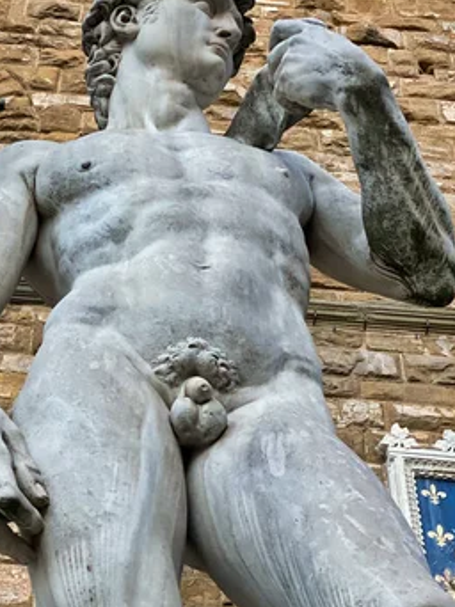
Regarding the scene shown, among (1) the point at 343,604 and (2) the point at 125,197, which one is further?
(2) the point at 125,197

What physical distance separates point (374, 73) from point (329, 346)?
333 centimetres

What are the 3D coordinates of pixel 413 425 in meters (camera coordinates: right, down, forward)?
(0.77, 0.50, 5.59)

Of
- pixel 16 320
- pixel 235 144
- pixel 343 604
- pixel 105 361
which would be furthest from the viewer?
pixel 16 320

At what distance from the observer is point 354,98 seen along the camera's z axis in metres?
2.62

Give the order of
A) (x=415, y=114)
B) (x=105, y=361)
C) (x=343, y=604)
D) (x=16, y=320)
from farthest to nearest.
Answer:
(x=415, y=114), (x=16, y=320), (x=105, y=361), (x=343, y=604)

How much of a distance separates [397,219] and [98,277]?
24.1 inches

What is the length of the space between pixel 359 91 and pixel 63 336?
2.49 feet

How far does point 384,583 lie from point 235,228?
0.90 m

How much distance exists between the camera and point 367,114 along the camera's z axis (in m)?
2.64

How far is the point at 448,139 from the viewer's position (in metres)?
7.26

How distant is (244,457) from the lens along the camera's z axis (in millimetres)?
2183

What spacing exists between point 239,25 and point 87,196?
76cm

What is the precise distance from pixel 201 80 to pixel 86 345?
1.05 m

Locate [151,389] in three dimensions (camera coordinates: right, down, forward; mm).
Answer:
(-129, 147, 2291)

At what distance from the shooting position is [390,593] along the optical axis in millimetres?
1902

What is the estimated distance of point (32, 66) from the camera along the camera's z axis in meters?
7.38

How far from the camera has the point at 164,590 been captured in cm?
201

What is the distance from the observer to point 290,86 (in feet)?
8.82

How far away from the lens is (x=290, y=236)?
2713 millimetres

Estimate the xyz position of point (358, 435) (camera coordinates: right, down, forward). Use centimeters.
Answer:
(53, 54, 548)

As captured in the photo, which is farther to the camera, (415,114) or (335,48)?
(415,114)

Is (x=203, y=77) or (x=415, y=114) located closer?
(x=203, y=77)
